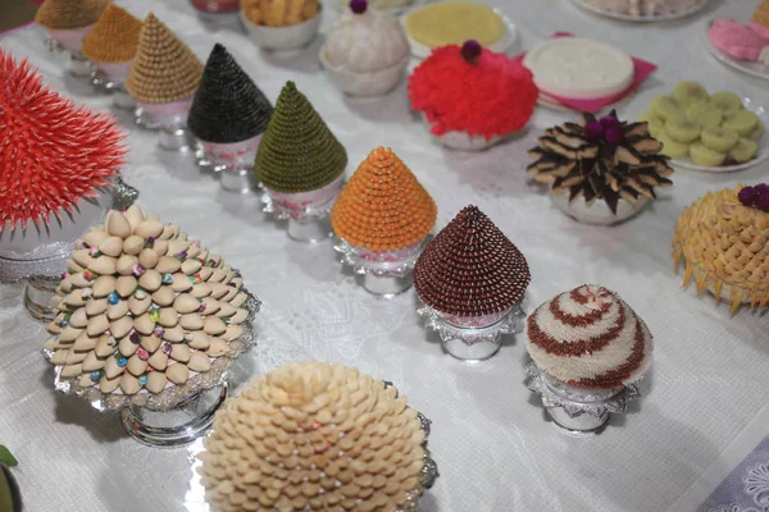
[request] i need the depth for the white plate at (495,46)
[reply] ~1.65 metres
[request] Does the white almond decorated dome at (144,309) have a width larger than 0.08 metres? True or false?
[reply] True
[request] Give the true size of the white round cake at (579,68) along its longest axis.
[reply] ~0.14 metres
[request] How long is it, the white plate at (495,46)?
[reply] ~0.15 metres
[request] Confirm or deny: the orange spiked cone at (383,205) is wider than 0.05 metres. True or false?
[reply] True
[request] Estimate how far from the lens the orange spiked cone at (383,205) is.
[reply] ~1.30 metres
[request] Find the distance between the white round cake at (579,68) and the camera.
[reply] ~1.59 metres
